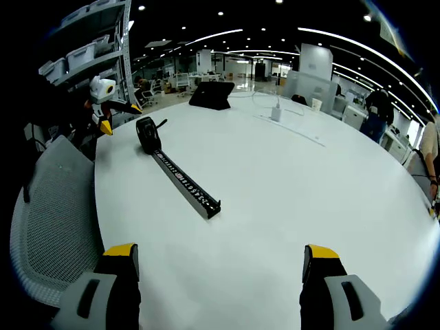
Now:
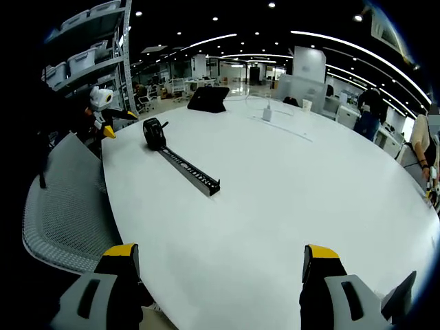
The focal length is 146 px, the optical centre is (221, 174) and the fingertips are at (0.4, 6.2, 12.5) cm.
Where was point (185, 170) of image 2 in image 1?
[179, 183]
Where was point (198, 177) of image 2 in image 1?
[194, 193]
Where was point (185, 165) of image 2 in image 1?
[181, 176]
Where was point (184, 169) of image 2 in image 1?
[179, 181]
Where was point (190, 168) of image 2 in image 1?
[185, 180]
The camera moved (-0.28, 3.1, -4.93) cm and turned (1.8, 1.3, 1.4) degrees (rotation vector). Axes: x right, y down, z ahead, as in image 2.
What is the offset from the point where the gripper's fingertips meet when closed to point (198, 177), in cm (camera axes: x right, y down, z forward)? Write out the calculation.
Match in image 1: (194, 193)
Lens distortion: small
Corrected for the turn = (194, 193) rotated by (-1.8, -1.3, -1.4) degrees = (191, 198)
Parallax in y = 198 - 177 = 21 px
Pixels from centre = 198 - 174 = 24 px
Depth = (focal length * move down - pixels from centre * move ahead) / parallax = (146 * 3.1 - 24 * (-4.93)) / 21 = (452.6 - (-118.32)) / 21 = 570.92 / 21 = 27.2 cm
Right of the camera = (x - centre x) * depth / focal length = (198 - 221) * 27.2 / 146 = -4.3 cm
Down from the camera = (y - centre y) * depth / focal length = (177 - 174) * 27.2 / 146 = 0.6 cm
From the fingertips = (right, down, depth) - fingertips = (-4.3, 0.6, 27.2) - (0.4, 6.2, 12.5) = (-4.7, -5.6, 14.7) cm
Between the fingers? no
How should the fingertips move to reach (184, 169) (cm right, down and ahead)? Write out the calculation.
Match in image 1: (179, 181)
Lens distortion: small
Corrected for the turn = (179, 181) rotated by (-1.8, -1.3, -1.4) degrees = (176, 187)
Parallax in y = 187 - 169 = 18 px
Pixels from centre = 187 - 174 = 13 px
Depth = (focal length * move down - pixels from centre * move ahead) / parallax = (146 * 3.1 - 13 * (-4.93)) / 18 = (452.6 - (-64.09)) / 18 = 516.69 / 18 = 28.7 cm
Right of the camera ≈ -7.5 cm
Down from the camera ≈ -1.0 cm
From the fingertips = (right, down, depth) - fingertips = (-7.5, -1.0, 28.7) - (0.4, 6.2, 12.5) = (-7.9, -7.2, 16.2) cm
Between the fingers? no
